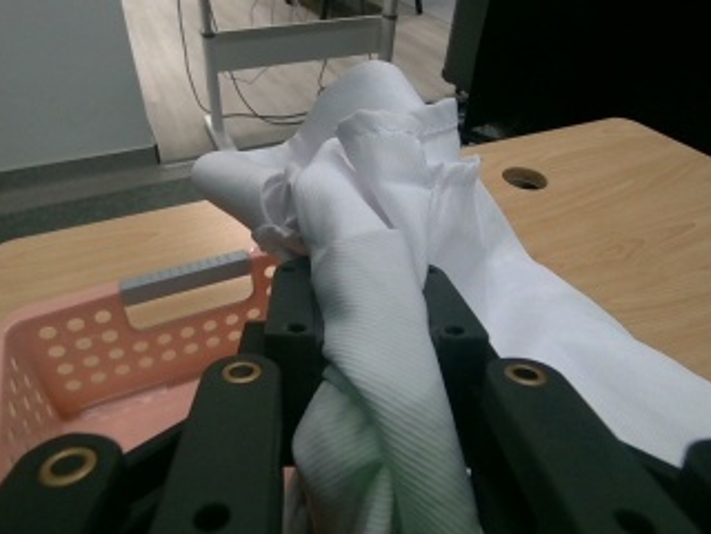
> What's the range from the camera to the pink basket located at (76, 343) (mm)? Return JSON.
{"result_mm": 269}
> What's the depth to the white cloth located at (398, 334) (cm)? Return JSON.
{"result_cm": 7.9}
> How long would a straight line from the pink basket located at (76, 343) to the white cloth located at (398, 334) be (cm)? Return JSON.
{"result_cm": 25.8}
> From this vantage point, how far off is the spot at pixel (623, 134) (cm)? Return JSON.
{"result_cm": 66.6}
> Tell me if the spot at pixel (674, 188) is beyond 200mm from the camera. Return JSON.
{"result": true}
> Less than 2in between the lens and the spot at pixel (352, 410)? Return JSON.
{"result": false}
